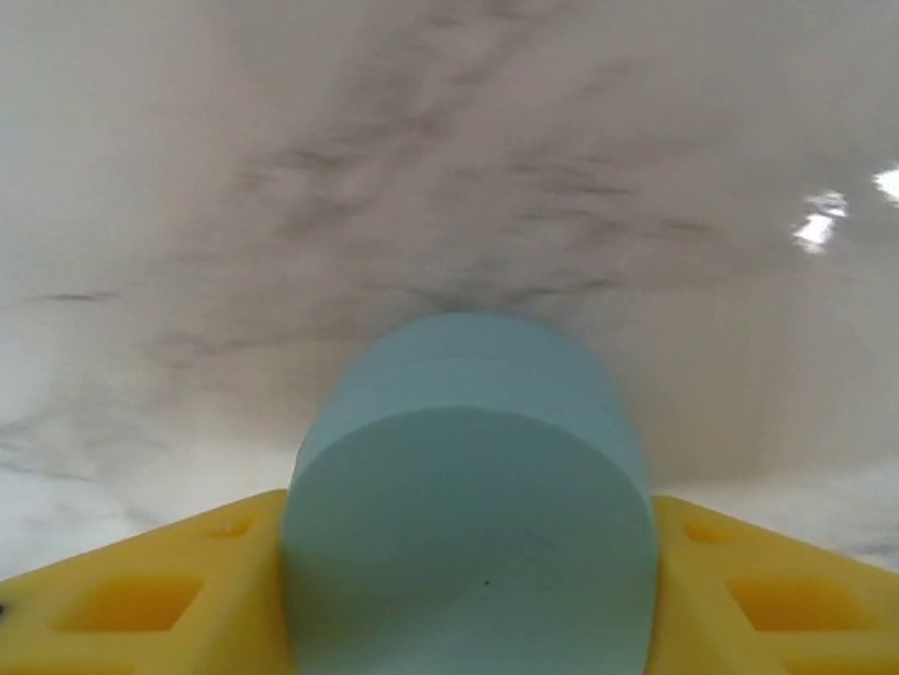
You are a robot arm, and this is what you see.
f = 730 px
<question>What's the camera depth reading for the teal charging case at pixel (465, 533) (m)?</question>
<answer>About 0.075 meters.</answer>
